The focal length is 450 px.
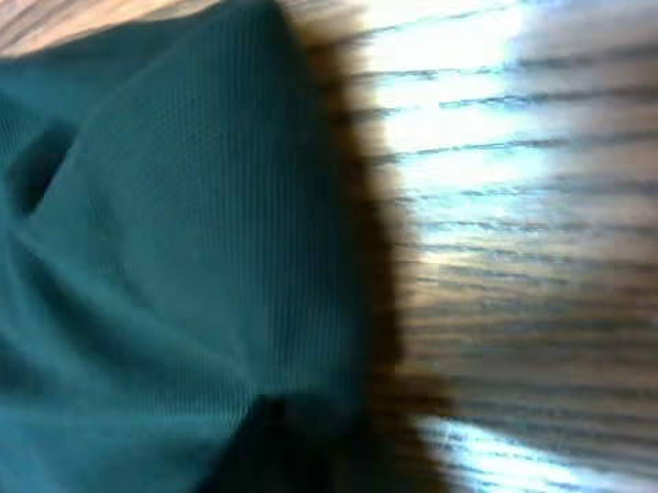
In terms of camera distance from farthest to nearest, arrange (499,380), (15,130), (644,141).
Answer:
1. (15,130)
2. (499,380)
3. (644,141)

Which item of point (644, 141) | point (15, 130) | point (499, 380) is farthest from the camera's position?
point (15, 130)

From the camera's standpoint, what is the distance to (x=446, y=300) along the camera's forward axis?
0.280 feet

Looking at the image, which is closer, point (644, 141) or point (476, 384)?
point (644, 141)

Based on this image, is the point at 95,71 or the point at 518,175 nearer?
the point at 518,175

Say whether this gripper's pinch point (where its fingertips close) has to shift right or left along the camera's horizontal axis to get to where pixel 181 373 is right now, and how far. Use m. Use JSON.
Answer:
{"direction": "left", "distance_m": 0.027}

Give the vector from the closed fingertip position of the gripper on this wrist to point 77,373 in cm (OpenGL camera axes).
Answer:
(-5.9, 0.2, -1.5)

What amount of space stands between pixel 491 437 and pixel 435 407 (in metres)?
0.012

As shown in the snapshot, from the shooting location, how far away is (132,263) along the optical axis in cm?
9.3

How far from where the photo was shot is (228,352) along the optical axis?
88 millimetres

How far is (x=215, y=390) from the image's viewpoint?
0.095 m

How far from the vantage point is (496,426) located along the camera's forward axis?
8.9cm

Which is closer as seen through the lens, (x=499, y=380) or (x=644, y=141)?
(x=644, y=141)

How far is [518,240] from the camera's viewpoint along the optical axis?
76 millimetres

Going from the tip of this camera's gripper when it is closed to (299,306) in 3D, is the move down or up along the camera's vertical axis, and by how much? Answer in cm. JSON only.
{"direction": "up", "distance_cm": 2.4}

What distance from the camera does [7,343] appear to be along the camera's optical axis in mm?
124

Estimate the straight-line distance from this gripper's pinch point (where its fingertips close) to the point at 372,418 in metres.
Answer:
0.018

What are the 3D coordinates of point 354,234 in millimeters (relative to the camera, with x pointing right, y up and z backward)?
(5, 2, -86)

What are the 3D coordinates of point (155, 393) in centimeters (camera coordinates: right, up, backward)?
(-4.0, -3.4, -10.1)

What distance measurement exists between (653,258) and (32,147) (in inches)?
5.11

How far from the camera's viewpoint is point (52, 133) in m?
0.102

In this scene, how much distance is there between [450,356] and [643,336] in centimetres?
3.1

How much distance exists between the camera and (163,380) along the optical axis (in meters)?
0.100

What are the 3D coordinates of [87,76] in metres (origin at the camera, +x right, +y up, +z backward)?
(-0.054, 0.038, -0.095)

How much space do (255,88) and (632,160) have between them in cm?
5.8

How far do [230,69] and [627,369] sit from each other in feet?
0.267

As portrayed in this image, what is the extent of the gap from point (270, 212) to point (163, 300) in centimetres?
3.5
